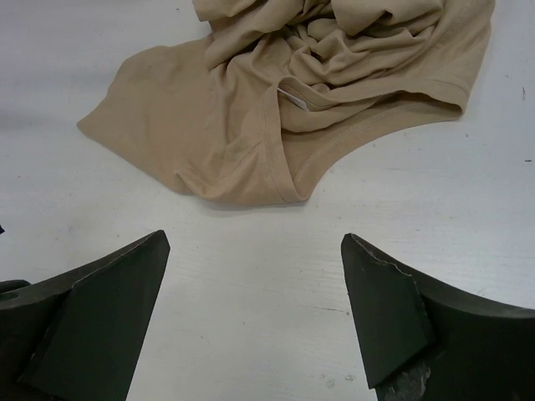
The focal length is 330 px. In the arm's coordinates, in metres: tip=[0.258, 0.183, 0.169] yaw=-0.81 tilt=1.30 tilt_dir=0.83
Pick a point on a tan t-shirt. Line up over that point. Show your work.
Tan t-shirt: pixel (328, 98)
Where the gripper would land: (307, 291)
Error right in the image: about 0.034 m
Error up in the image: about 0.164 m
Image right, in the arm's axes = (cos(yaw), sin(yaw)) = (cos(-0.81), sin(-0.81)) = (0.689, -0.724)
Image up, in the arm's axes = (-sin(yaw), cos(yaw)) = (0.724, 0.689)
Move = error right * image right + error up * image up = 0.034 * (0.689, -0.724) + 0.164 * (0.724, 0.689) = (0.142, 0.088) m
Goal = tip + move = (0.258, 0.183) + (0.142, 0.088) = (0.400, 0.271) m
Length of the move = sqrt(0.142^2 + 0.088^2) = 0.167 m
Lined up already (within 0.02 m)? 0.167 >= 0.02, so no
